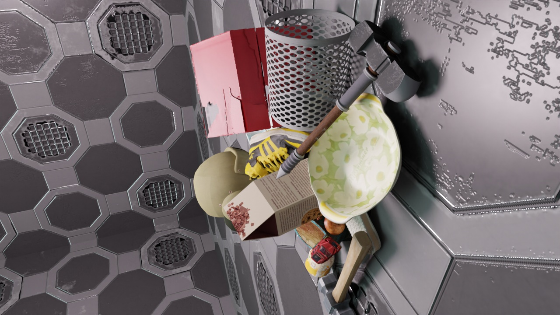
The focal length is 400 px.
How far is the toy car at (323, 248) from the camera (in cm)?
83.2
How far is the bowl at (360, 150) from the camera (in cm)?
67.5
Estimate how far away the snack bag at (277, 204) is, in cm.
77.7
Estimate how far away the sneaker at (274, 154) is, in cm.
92.6
